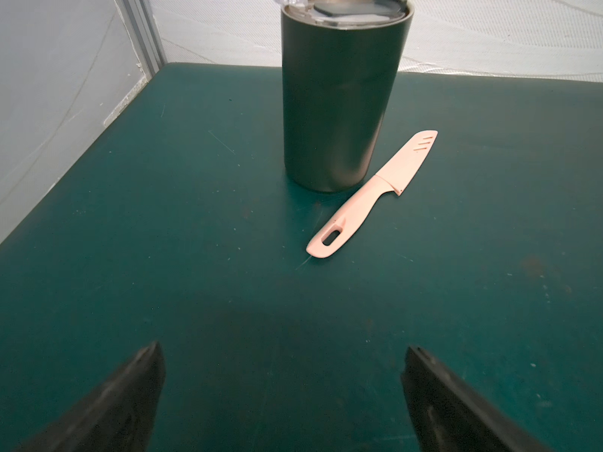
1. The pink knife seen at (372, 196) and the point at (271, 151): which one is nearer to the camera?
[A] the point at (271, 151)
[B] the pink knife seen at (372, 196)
B
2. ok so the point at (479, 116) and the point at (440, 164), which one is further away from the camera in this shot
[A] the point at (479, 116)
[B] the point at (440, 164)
A
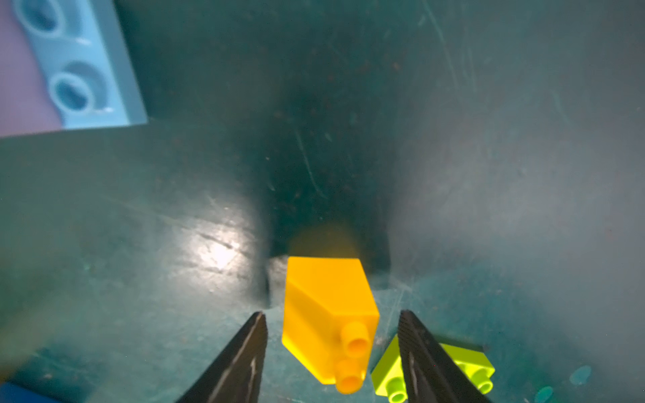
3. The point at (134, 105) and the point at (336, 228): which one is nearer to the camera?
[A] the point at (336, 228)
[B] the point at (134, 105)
B
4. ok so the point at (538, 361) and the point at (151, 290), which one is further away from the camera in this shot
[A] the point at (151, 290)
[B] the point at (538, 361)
B
